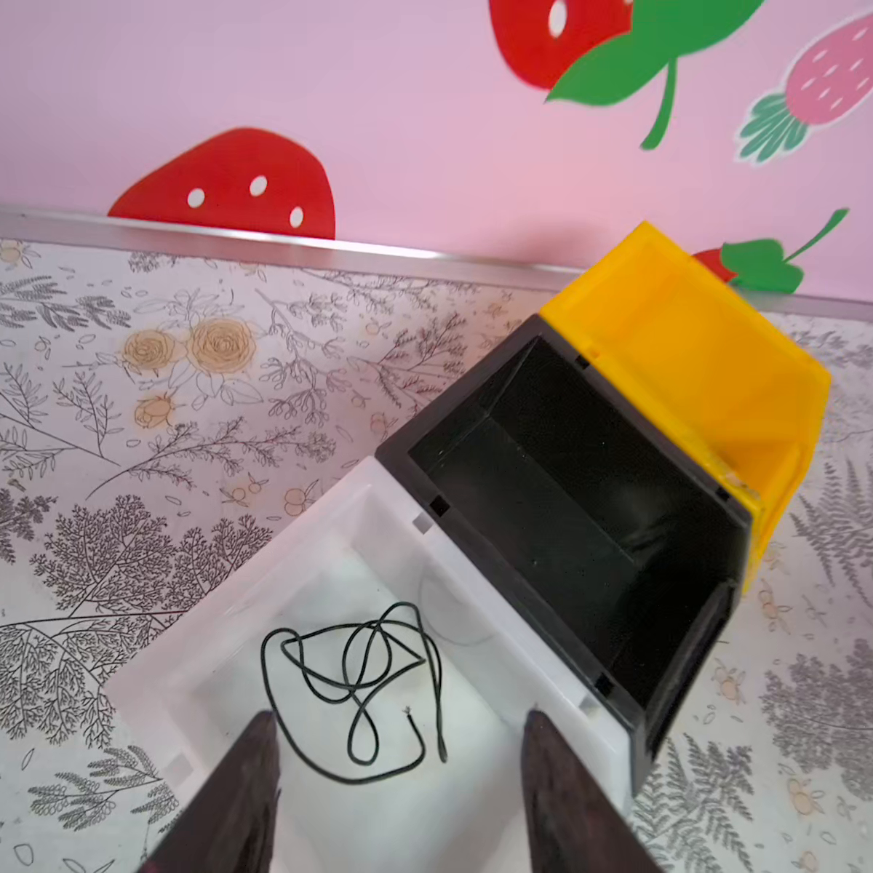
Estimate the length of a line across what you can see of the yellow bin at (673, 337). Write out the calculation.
Physical size ≈ 18.2 cm
Opposite edges: (615, 250), (795, 491)
Size in pixels = √((795 − 615)² + (491 − 250)²) = 301 px
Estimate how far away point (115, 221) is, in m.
0.344
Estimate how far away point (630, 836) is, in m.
0.066
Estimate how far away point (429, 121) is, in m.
0.309
